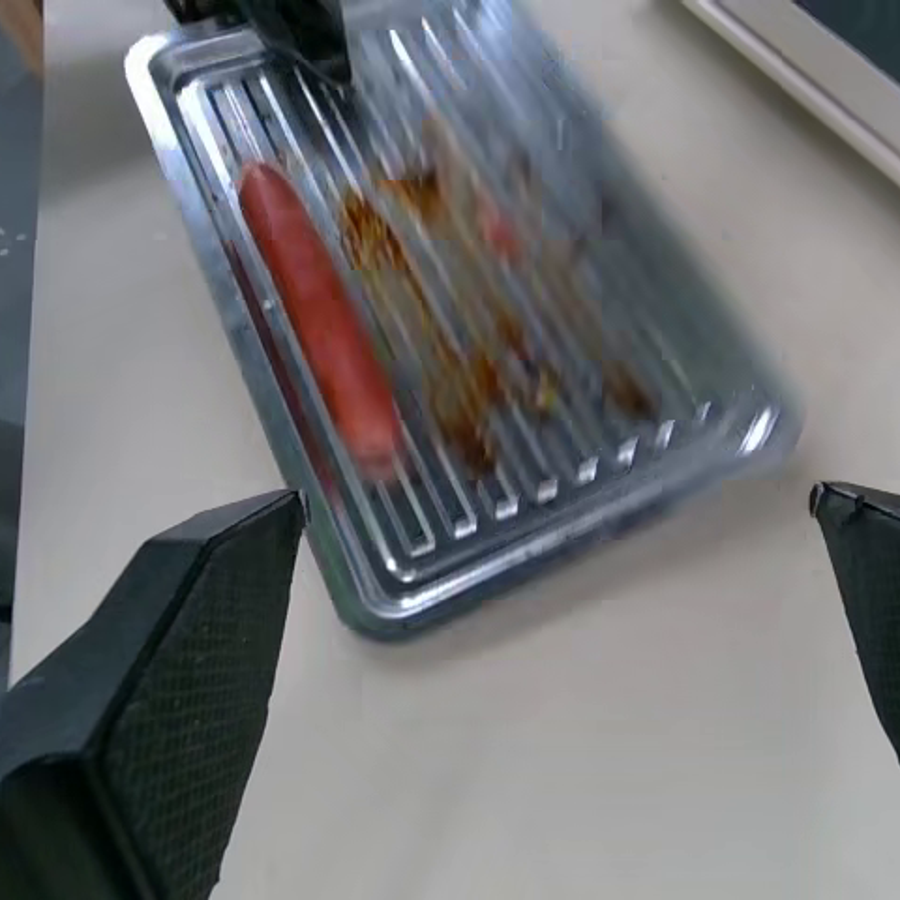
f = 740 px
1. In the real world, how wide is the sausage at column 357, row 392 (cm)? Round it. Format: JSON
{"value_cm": 2}
